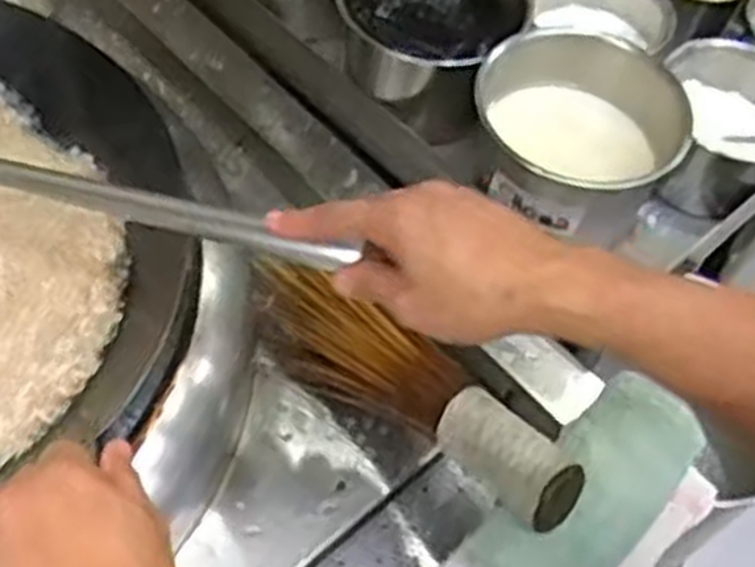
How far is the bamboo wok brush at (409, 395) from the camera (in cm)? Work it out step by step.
Edges: (259, 288), (581, 493)
Physical span parallel to the image plane ~ 27.7 cm
Span in the image = sqrt((581 - 259)**2 + (493 - 288)**2) = 382 px
Focal length ~ 1010 px
Distance from the camera = focal length * physical span / span in the image = 1010 * 27.7 / 382 = 73.2 cm
